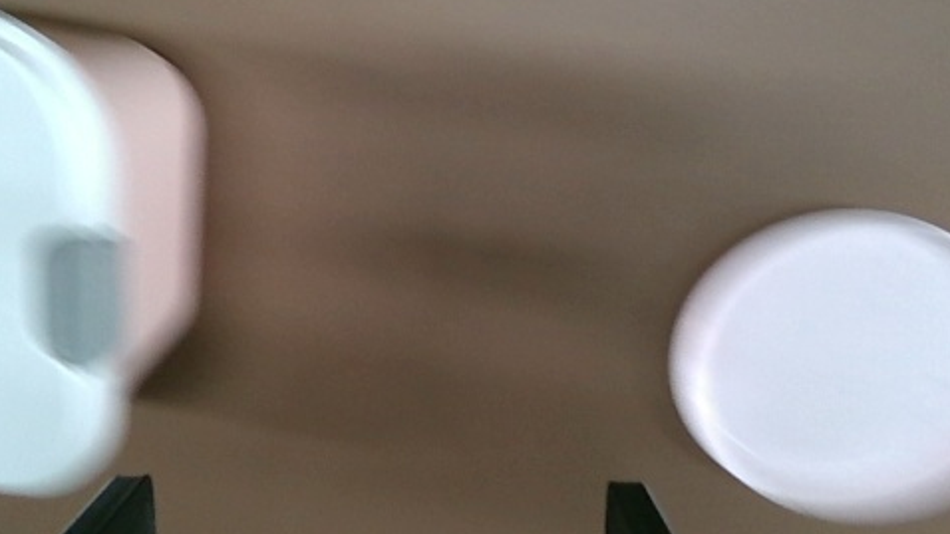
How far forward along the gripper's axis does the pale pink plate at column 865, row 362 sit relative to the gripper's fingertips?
27.6 centimetres from the fingertips.
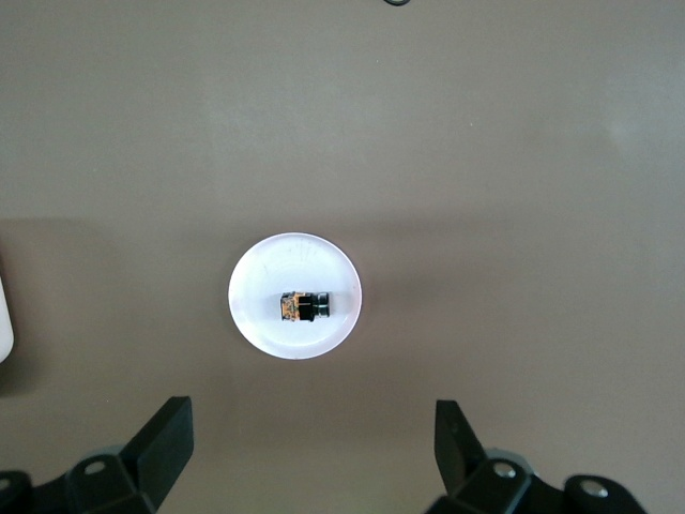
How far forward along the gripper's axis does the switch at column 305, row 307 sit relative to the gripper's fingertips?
40.2 centimetres from the fingertips.
